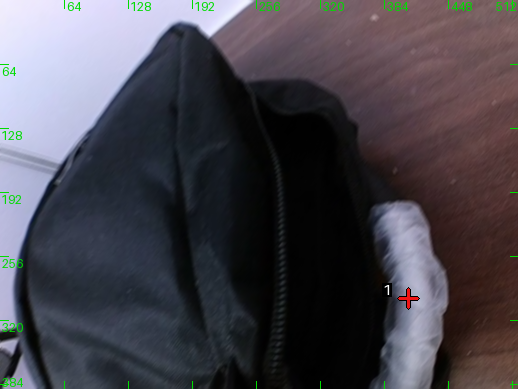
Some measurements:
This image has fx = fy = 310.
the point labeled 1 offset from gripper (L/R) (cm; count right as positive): 5.3
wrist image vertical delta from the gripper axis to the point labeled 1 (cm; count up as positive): 2.3
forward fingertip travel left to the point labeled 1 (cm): 1.1
